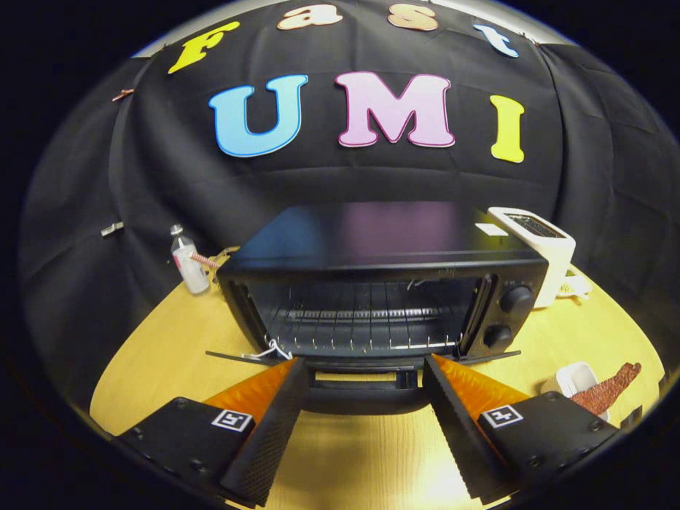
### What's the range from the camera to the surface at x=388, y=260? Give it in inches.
7.5 inches or so.

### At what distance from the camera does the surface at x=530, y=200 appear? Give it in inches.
Roughly 26.9 inches.

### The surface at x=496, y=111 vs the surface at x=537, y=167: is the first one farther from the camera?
nope

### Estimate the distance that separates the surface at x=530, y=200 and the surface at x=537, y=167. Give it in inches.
Just about 6.4 inches.

